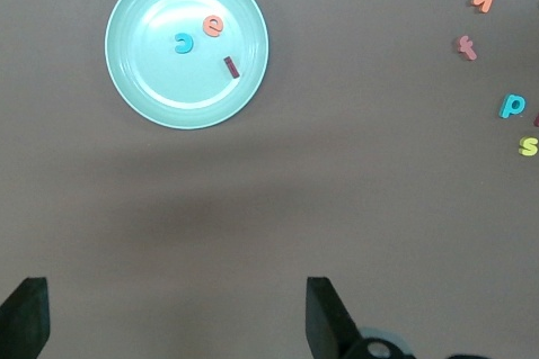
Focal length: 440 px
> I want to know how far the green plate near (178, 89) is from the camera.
Close to 554 millimeters.
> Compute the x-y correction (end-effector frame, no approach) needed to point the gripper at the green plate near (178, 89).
25 millimeters to the left and 69 millimeters up should do it.
